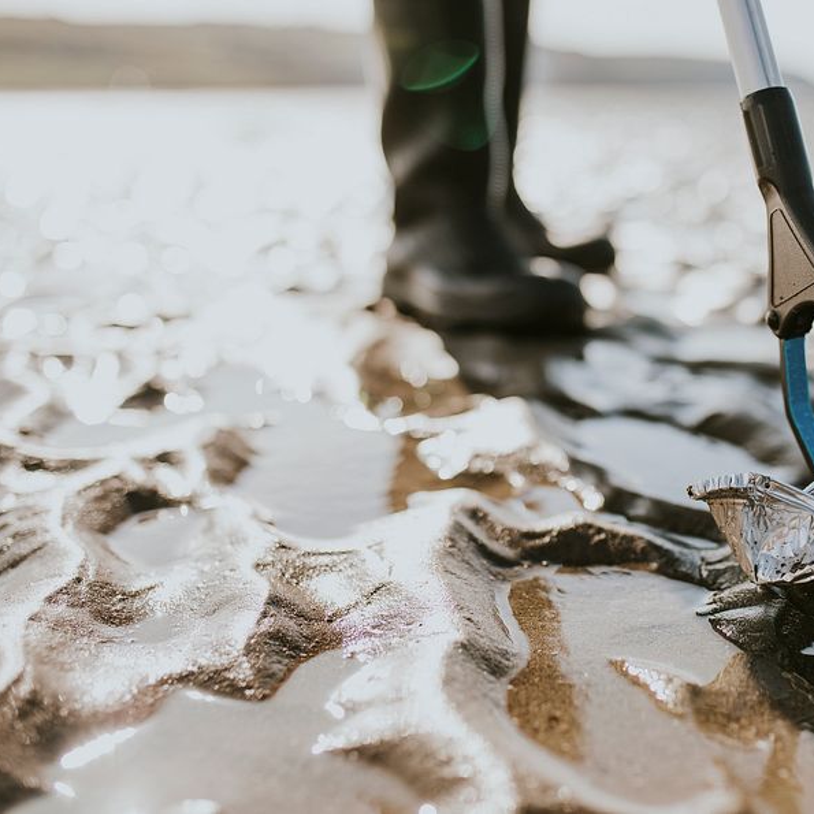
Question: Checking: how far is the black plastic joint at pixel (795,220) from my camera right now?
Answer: 0.517 meters

